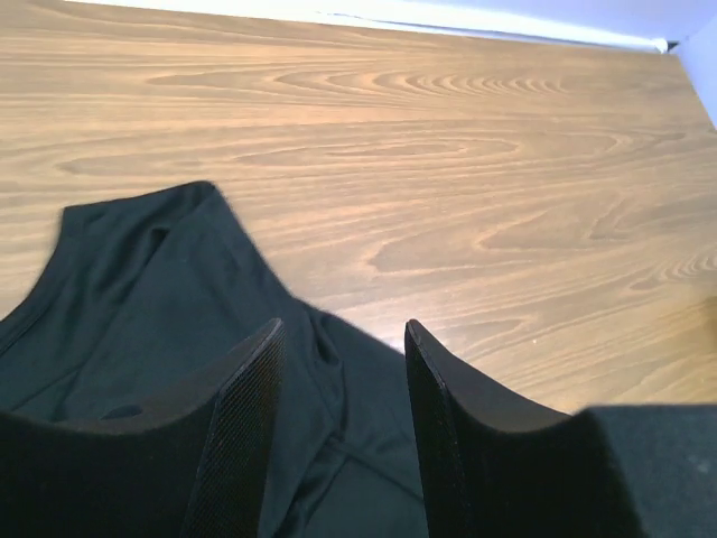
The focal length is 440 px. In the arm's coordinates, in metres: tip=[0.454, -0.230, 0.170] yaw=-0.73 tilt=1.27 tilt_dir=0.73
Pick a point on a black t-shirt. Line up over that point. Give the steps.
Black t-shirt: pixel (155, 283)
Going straight down, the gripper lands at: (271, 385)
Error right in the image ~ -0.079 m
Error up in the image ~ 0.058 m
Image right, in the arm's axes = (cos(yaw), sin(yaw)) = (cos(-0.73), sin(-0.73)) = (0.745, -0.667)
Image up, in the arm's axes = (-sin(yaw), cos(yaw)) = (0.667, 0.745)
Move = error right * image right + error up * image up = -0.079 * (0.745, -0.667) + 0.058 * (0.667, 0.745) = (-0.020, 0.096) m
Goal = tip + move = (0.454, -0.230) + (-0.020, 0.096) = (0.434, -0.134) m
Distance to move = sqrt((-0.020)**2 + 0.096**2) = 0.098 m
Lined up to begin with (within 0.02 m)? 0.098 >= 0.02, so no
